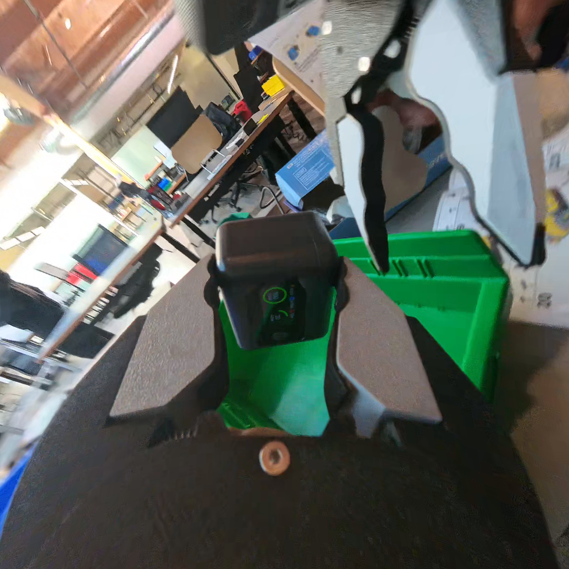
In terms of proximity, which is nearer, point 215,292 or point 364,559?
point 364,559

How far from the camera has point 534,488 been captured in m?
0.17

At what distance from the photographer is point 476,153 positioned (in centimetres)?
9.6

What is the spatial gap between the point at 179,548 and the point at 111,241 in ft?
9.17

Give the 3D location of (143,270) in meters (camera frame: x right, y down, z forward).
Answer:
(-0.999, -0.103, 1.758)

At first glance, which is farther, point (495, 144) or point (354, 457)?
point (495, 144)

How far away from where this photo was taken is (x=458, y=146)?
0.331 ft

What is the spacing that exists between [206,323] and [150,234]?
6.390 feet

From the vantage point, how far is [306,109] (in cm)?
400.4

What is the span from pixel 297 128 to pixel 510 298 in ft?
13.96

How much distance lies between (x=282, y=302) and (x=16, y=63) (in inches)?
278.91

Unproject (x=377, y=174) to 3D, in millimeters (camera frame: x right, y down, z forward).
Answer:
(59, -71, 162)

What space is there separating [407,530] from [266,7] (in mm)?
189

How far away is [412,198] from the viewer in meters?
0.39

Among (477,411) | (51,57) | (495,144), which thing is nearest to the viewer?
(477,411)

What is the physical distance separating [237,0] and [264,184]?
3261 millimetres

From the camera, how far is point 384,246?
175 millimetres

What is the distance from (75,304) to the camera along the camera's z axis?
217.6cm

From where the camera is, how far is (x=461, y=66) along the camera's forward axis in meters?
0.09

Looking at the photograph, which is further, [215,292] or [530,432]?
[530,432]

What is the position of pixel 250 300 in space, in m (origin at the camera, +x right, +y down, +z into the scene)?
(-0.017, 0.008, 0.125)

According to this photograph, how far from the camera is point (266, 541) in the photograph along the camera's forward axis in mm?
41

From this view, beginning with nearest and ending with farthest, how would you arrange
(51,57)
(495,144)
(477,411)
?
(477,411), (495,144), (51,57)
